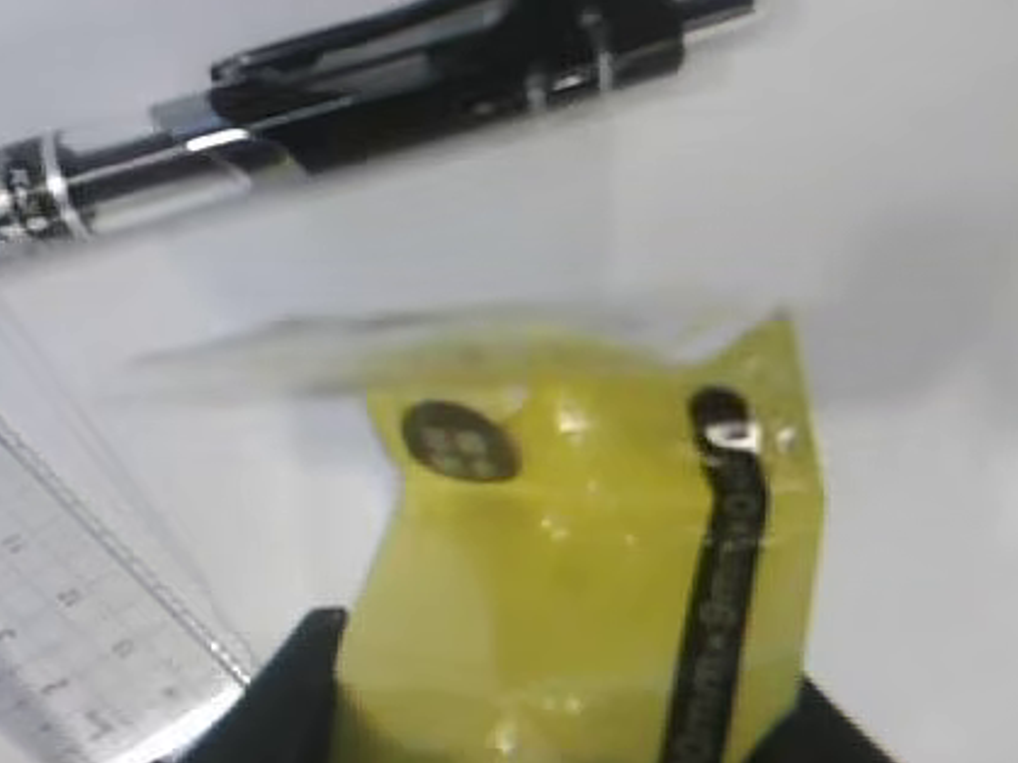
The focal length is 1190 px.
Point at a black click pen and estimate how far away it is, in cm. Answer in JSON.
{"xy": [562, 25], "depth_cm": 12.3}
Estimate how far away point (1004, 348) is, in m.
0.157
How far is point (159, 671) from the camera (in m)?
0.156
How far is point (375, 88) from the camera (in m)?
0.123
